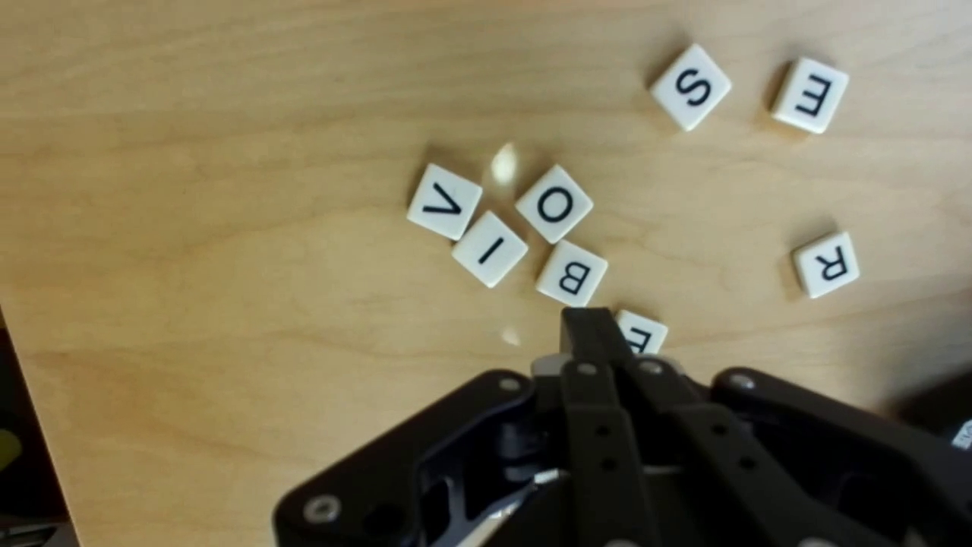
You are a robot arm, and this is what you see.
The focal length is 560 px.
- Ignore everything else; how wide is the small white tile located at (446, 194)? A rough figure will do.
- Edge to edge, the small white tile located at (446, 194) spans 2 centimeters.
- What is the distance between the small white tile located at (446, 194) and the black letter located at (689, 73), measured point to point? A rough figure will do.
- Measured in 3D, the distance from the small white tile located at (446, 194) to the black letter located at (689, 73) is 8 centimeters.
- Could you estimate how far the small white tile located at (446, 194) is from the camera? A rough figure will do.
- The camera sees the small white tile located at (446, 194) at a depth of 17 centimeters.
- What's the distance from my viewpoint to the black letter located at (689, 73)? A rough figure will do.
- In this image, the depth of the black letter located at (689, 73) is roughly 17 centimeters.
